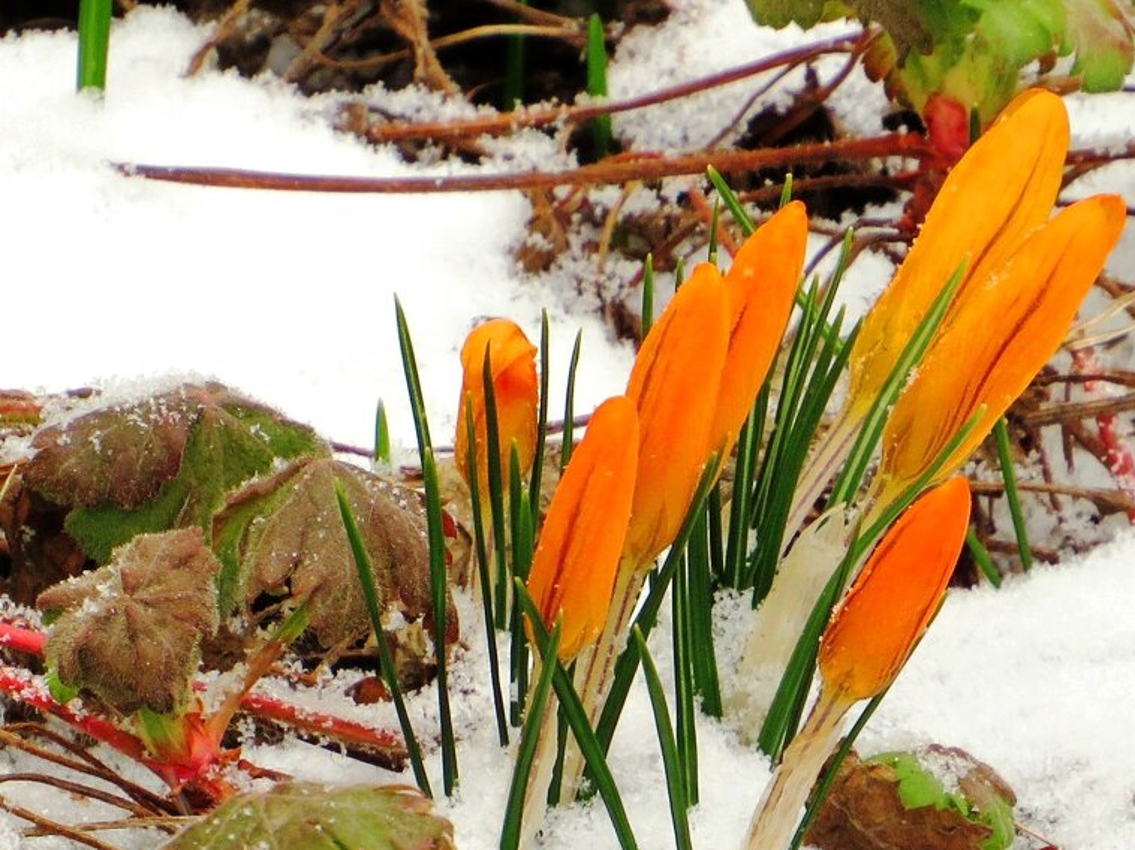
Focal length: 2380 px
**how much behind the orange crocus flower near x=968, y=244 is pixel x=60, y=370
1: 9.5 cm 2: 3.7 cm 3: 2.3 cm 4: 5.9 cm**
1

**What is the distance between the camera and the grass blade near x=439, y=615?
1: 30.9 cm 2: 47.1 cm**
1

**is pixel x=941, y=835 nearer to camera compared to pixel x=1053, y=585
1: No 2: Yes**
2

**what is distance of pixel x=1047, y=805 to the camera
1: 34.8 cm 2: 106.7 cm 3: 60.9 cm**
1

